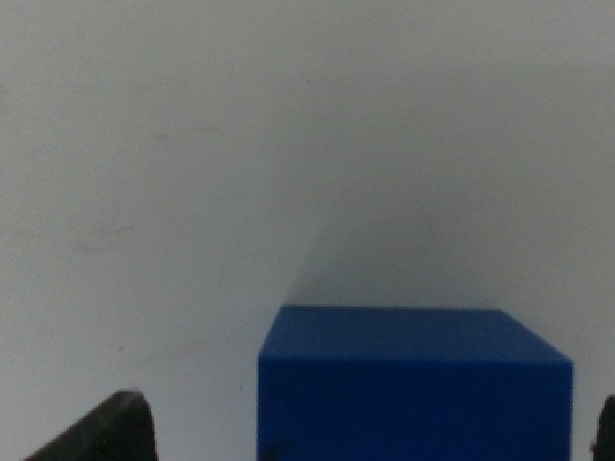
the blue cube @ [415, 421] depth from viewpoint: 113 mm
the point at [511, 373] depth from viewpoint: 114 mm
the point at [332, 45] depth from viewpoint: 160 mm
